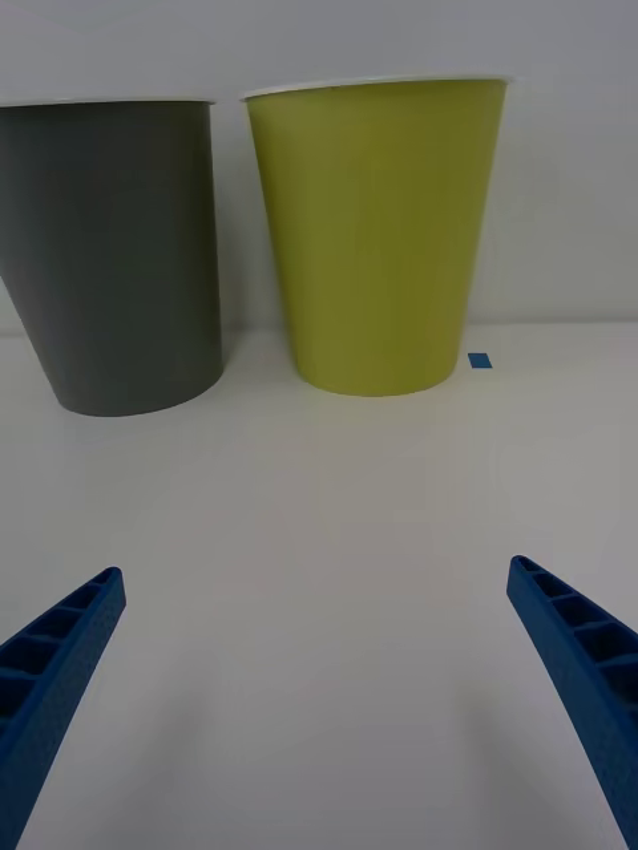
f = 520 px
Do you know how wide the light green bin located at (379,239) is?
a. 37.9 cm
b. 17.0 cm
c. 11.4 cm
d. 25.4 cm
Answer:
b
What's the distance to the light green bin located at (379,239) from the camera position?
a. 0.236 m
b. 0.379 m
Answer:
b
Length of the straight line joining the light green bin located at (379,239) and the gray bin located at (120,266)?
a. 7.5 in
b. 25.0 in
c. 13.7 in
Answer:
a
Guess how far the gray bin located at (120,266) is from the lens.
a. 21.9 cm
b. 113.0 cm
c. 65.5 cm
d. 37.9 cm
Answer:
d
